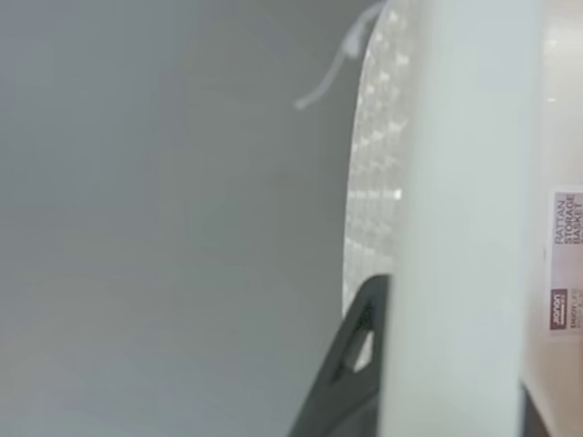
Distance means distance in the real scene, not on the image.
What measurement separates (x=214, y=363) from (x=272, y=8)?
118mm

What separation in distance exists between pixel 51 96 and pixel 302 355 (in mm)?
112

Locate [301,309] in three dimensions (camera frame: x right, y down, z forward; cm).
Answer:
(0.4, 3.1, 21.0)

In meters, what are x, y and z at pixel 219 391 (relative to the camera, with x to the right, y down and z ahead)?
(-0.024, 0.058, 0.209)

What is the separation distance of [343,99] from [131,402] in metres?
0.12

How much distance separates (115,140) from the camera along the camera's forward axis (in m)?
0.20

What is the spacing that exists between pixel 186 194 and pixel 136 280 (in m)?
0.03

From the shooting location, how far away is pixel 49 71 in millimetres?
196

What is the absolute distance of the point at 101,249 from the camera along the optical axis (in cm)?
20.1

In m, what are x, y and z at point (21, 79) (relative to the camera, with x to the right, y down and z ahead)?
(-0.077, -0.040, 0.195)

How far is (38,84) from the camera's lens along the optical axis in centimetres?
19.6

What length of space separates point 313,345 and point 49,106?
110mm

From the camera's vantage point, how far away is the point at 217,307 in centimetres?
20.7

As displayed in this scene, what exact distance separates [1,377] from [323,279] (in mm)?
103

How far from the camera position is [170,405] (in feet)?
0.68

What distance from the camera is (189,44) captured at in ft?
0.66

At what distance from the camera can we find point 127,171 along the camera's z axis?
0.20m

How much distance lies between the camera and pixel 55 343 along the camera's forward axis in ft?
0.66
